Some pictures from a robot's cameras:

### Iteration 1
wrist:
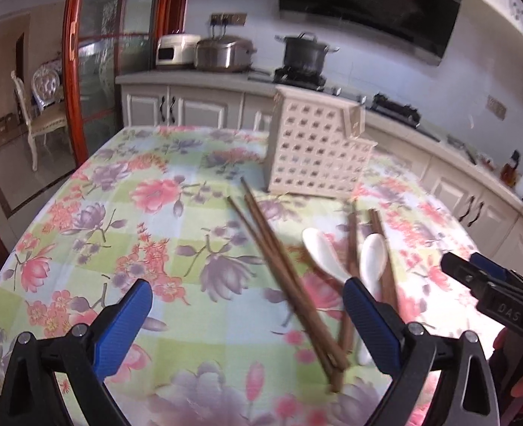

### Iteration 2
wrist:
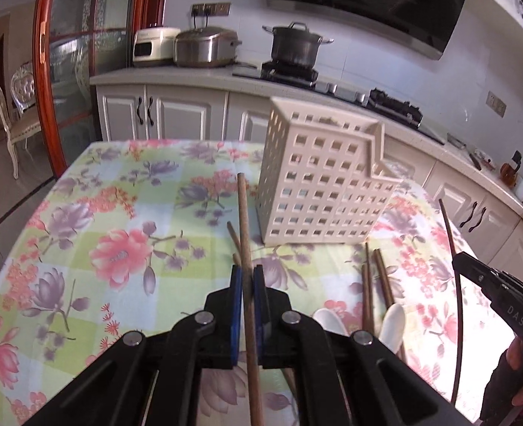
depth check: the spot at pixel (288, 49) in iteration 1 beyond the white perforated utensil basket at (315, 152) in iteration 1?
yes
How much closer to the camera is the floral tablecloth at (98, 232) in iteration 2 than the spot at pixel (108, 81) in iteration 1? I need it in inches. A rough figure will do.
32 in
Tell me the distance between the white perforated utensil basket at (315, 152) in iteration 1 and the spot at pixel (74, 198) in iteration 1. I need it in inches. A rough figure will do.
14 in
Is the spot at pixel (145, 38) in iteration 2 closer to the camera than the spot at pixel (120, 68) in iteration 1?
yes
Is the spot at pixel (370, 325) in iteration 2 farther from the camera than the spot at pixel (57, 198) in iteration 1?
no
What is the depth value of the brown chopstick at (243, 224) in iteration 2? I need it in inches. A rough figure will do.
6 in
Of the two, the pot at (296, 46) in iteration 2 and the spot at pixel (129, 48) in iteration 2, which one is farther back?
the spot at pixel (129, 48) in iteration 2
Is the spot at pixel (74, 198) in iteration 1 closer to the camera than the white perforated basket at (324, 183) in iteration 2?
no
